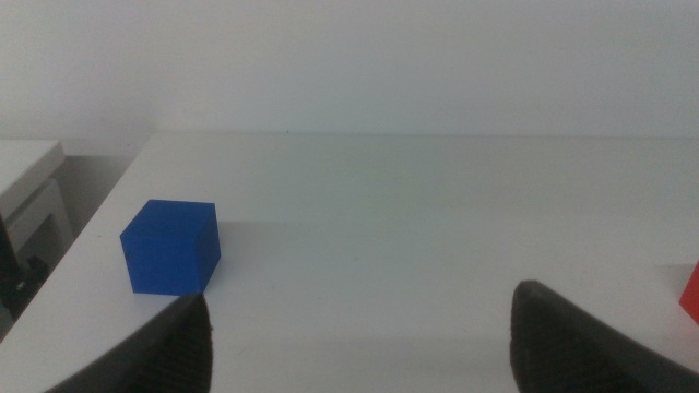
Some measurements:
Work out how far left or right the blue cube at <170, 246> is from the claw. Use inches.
5.0 in left
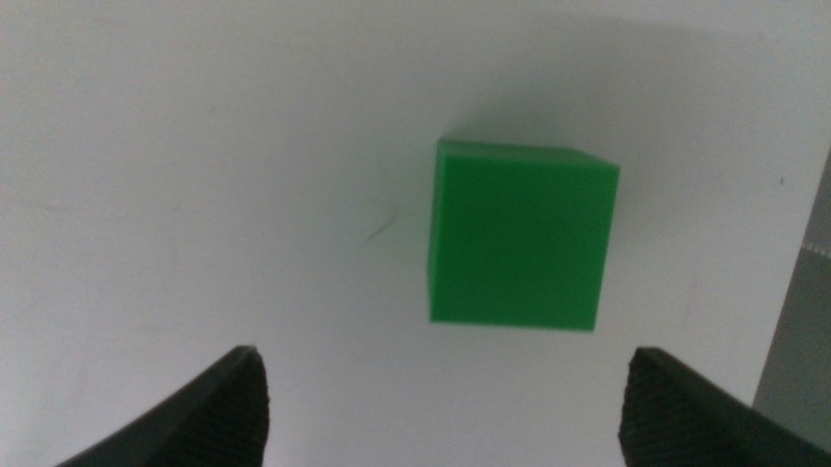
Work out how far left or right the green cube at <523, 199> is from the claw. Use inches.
0.9 in right
